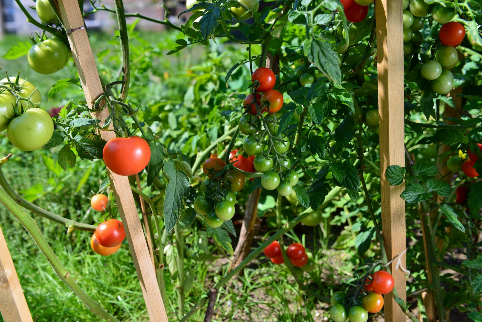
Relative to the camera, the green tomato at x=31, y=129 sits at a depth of 0.72 m.
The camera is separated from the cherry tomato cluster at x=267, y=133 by 0.79 m.
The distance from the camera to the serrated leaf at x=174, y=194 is 0.77 m.
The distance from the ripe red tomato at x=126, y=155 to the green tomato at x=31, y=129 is 0.13 m.
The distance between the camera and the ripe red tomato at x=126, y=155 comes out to 0.72 m.
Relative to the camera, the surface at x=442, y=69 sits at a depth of 0.82 m.
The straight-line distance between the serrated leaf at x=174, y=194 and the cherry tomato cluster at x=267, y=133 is 0.16 m.
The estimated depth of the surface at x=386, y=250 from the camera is 0.91 m.
